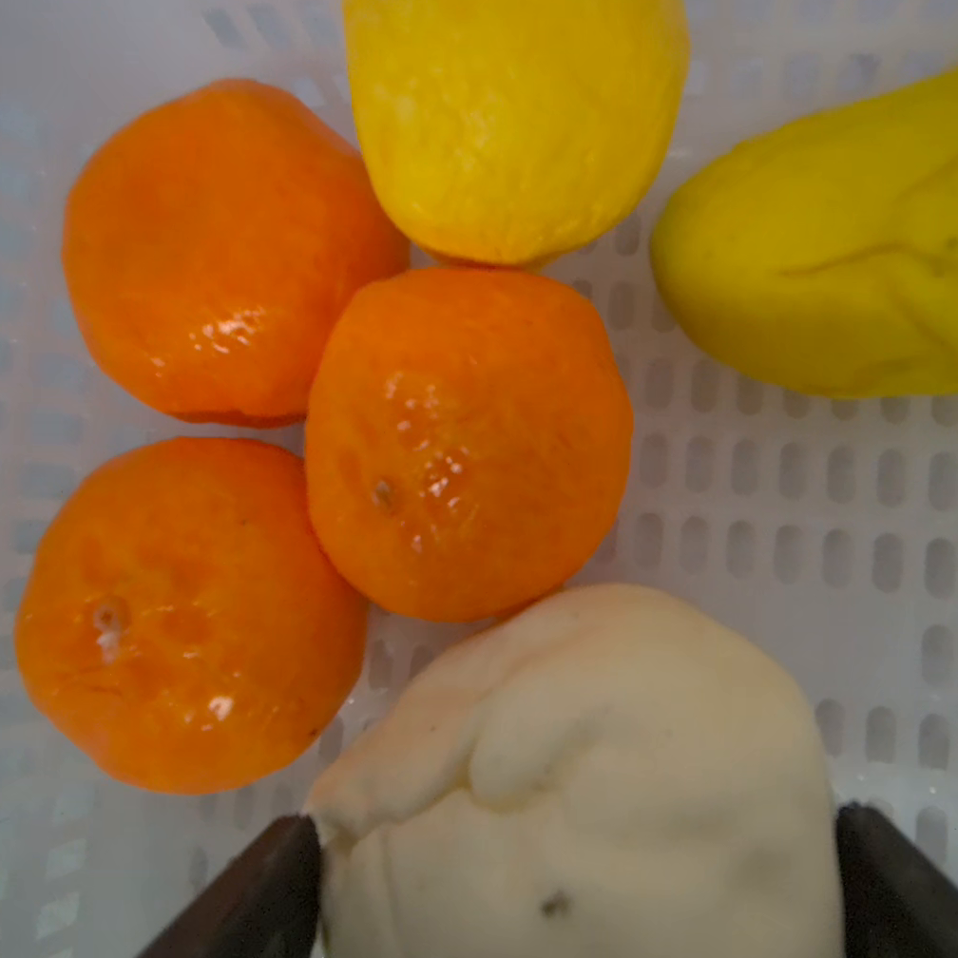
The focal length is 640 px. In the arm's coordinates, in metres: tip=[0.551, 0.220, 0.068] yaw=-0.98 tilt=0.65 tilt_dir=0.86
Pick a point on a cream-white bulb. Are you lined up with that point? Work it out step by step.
Cream-white bulb: at (586, 795)
Spot straight below the gripper: (562, 844)
Gap right in the picture ≈ 0.007 m
Gap up in the picture ≈ 0.012 m
Picture right, in the arm's axes = (cos(yaw), sin(yaw)) = (cos(-0.98), sin(-0.98)) = (0.557, -0.830)
Picture up, in the arm's axes = (-sin(yaw), cos(yaw)) = (0.830, 0.557)
Move = gap right × picture right + gap up × picture up = 0.007 × (0.557, -0.830) + 0.012 × (0.830, 0.557) = (0.014, 0.001) m
Target = tip + move = (0.551, 0.220) + (0.014, 0.001) = (0.565, 0.221) m
Distance to move = √(0.014² + 0.001²) = 0.014 m
Lined up (within 0.02 m)? 0.014 < 0.02, so yes
